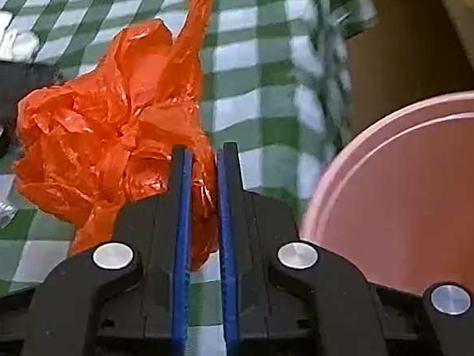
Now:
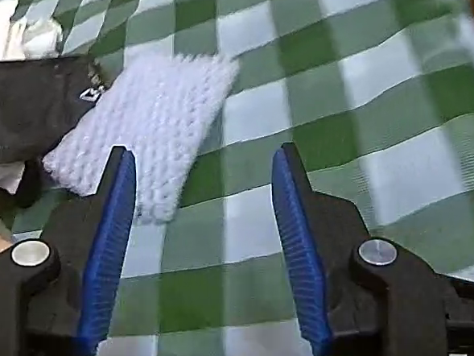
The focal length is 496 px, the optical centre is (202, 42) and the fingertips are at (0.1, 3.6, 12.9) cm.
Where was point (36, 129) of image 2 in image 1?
[13, 108]
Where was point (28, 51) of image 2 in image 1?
[13, 54]
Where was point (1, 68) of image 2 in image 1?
out of view
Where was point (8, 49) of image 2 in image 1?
[0, 50]
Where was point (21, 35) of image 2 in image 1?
[11, 42]
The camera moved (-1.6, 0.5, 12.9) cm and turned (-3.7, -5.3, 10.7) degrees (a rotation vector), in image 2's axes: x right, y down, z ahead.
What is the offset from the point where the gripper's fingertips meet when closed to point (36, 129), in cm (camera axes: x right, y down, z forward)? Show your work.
In image 1: (13, 108)
Lens distortion: too large to triangulate
Estimated depth ~ 22.9 cm
Right of the camera ~ -8.1 cm
Down from the camera ~ 4.2 cm
From the fingertips = (right, down, depth) - fingertips = (-8.1, 4.2, 22.9) - (0.1, 3.6, 12.9) = (-8.2, 0.6, 10.0) cm
Is that point where the fingertips would close? no
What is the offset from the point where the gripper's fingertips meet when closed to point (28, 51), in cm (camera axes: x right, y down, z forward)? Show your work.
In image 1: (13, 54)
Lens distortion: too large to triangulate
Estimated depth ~ 28.8 cm
Right of the camera ~ -10.6 cm
Down from the camera ~ 0.5 cm
From the fingertips = (right, down, depth) - fingertips = (-10.6, 0.5, 28.8) - (0.1, 3.6, 12.9) = (-10.7, -3.1, 15.9) cm
Is that point where the fingertips would close? no
